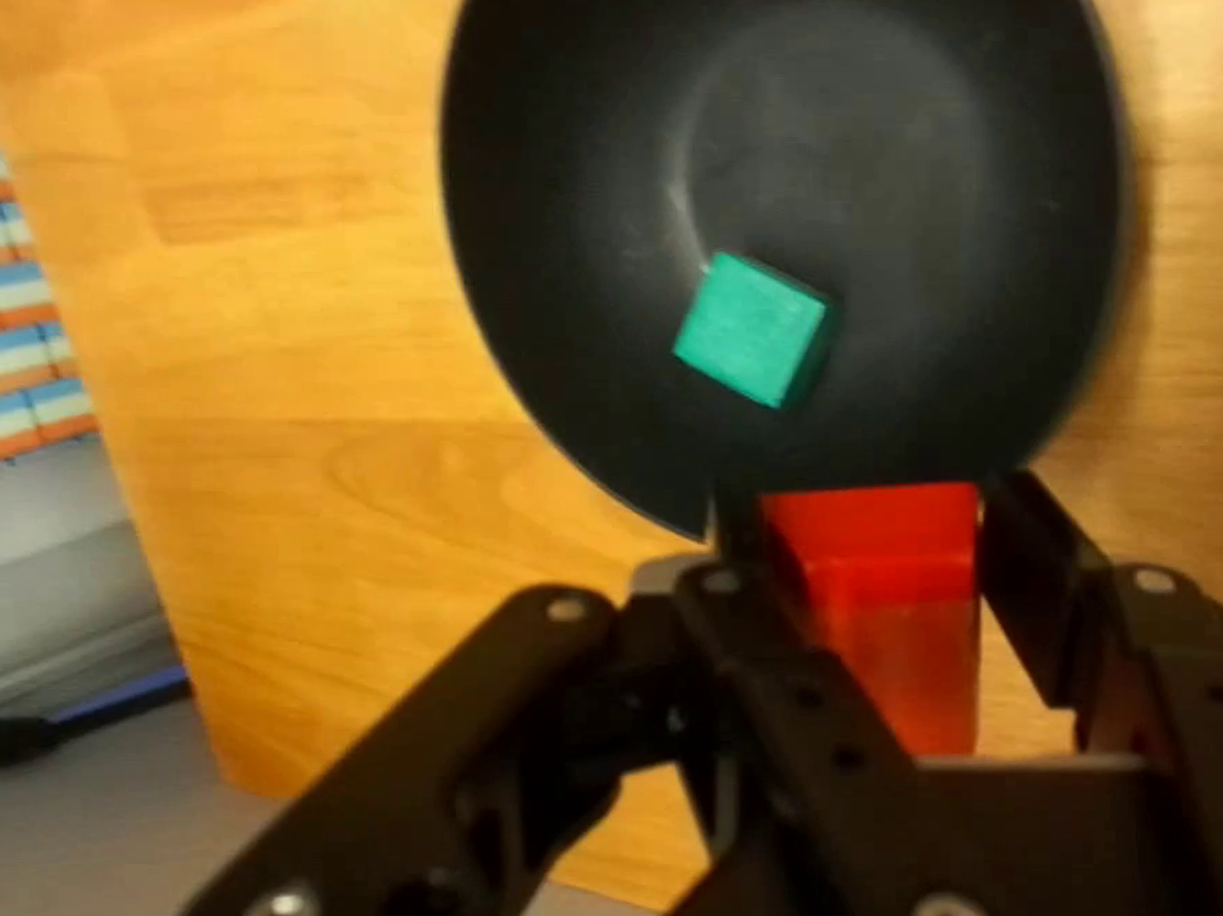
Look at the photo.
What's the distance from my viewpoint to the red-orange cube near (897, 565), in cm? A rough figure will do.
14 cm
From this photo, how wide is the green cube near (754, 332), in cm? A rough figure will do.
4 cm
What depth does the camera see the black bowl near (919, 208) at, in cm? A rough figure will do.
27 cm
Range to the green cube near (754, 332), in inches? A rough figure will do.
11 in
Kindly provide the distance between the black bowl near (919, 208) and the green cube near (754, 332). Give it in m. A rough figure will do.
0.06 m
